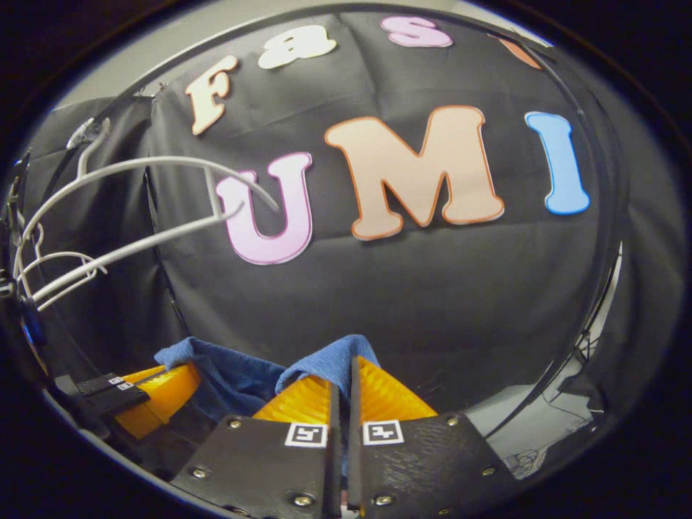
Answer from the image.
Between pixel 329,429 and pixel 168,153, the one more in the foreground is pixel 329,429.
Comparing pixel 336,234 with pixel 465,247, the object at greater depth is pixel 336,234.
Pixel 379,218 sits 0.484 metres from the camera.
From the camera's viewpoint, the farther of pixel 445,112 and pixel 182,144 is pixel 182,144.
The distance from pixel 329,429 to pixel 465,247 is 0.480 metres.
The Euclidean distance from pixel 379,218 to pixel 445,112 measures 0.322 metres.
